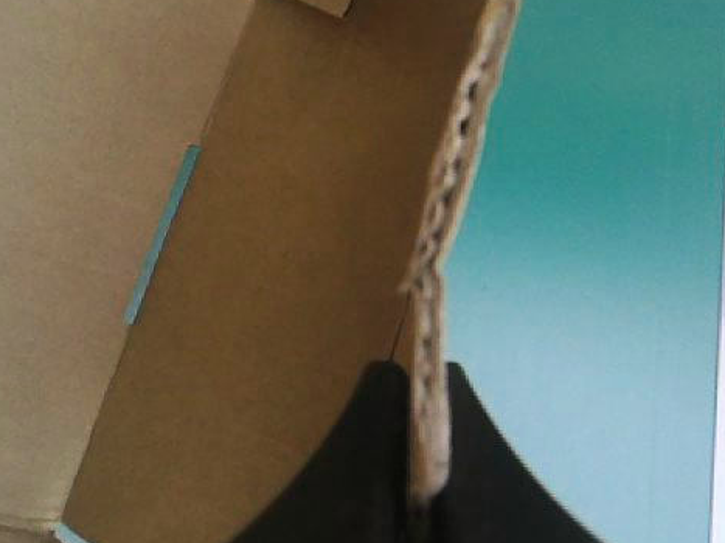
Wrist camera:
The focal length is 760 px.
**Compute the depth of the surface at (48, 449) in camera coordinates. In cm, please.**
26.4

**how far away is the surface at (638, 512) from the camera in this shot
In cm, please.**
39.7

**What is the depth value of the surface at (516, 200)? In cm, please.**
36.0

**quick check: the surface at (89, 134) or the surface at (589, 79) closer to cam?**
surface at (89, 134)

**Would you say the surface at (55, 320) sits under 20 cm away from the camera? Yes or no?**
No

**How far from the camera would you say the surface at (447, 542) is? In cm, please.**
7.6

